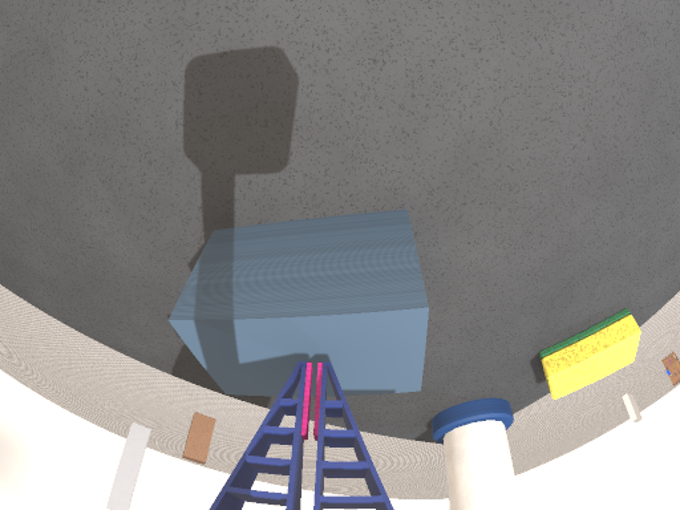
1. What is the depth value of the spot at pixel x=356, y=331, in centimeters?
It's 11.8 centimeters away.
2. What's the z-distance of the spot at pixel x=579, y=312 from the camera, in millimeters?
Somewhere near 205 millimeters.
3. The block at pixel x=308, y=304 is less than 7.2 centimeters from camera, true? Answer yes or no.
No
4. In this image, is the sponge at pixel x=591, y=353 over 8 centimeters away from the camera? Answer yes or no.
Yes
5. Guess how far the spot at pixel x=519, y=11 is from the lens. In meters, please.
It's roughly 0.094 meters from the lens.
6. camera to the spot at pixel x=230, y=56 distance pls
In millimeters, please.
It's about 113 millimeters away.
